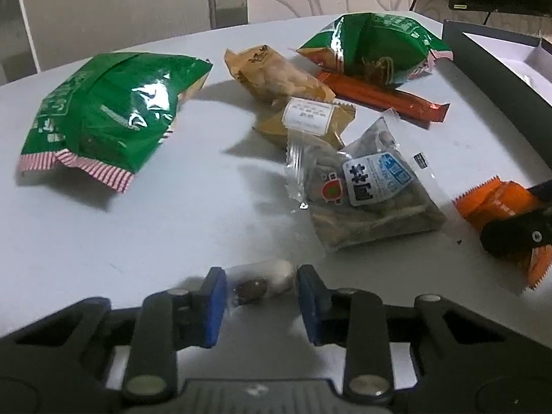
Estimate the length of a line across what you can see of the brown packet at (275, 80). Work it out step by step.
Real size ≈ 3.7 cm
Endpoints: (262, 101), (288, 61)
Size in pixels = √((288 - 262)² + (101 - 61)²) = 48 px
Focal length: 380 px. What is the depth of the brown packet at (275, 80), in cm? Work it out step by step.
Depth = focal length · real size / size in pixels = 380 · 3.7 / 48 = 29.3 cm
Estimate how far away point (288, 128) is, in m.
0.24
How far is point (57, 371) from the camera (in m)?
0.06
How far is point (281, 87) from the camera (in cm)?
27.6
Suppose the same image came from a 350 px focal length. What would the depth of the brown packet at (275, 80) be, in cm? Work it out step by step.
Depth = focal length · real size / size in pixels = 350 · 3.7 / 48 = 27.0 cm
